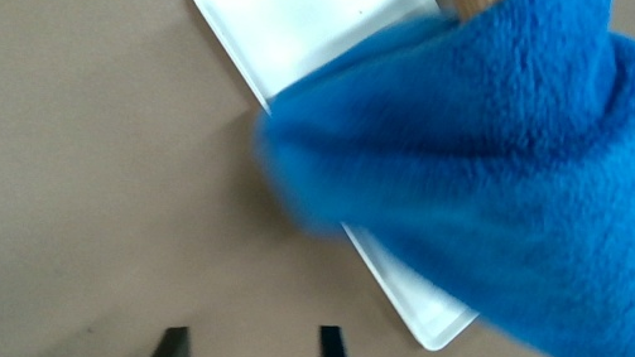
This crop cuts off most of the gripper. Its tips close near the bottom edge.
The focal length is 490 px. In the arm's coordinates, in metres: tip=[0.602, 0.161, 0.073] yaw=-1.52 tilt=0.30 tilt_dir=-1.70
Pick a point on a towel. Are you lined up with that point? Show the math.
Towel: at (509, 175)
Going straight down, the gripper lands at: (216, 273)
Gap right in the picture ≈ 0.057 m
Gap up in the picture ≈ 0.064 m
Picture right, in the arm's axes = (cos(yaw), sin(yaw)) = (cos(-1.52), sin(-1.52)) = (0.051, -0.999)
Picture up, in the arm's axes = (-sin(yaw), cos(yaw)) = (0.999, 0.051)
Move = gap right * picture right + gap up * picture up = 0.057 * (0.051, -0.999) + 0.064 * (0.999, 0.051) = (0.067, -0.054) m
New position = tip + move = (0.602, 0.161) + (0.067, -0.054) = (0.669, 0.107) m
Length of the move = sqrt(0.067^2 + (-0.054)^2) = 0.086 m
Lined up (within 0.02 m)? 0.086 >= 0.02, so no
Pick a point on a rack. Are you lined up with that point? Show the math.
Rack: at (307, 0)
Going straight down, the gripper lands at: (216, 273)
Gap right in the picture ≈ 0.050 m
Gap up in the picture ≈ 0.132 m
Picture right, in the arm's axes = (cos(yaw), sin(yaw)) = (cos(-1.52), sin(-1.52)) = (0.051, -0.999)
Picture up, in the arm's axes = (-sin(yaw), cos(yaw)) = (0.999, 0.051)
Move = gap right * picture right + gap up * picture up = 0.050 * (0.051, -0.999) + 0.132 * (0.999, 0.051) = (0.134, -0.043) m
New position = tip + move = (0.602, 0.161) + (0.134, -0.043) = (0.736, 0.118) m
Length of the move = sqrt(0.134^2 + (-0.043)^2) = 0.141 m
Lined up (within 0.02 m)? 0.141 >= 0.02, so no
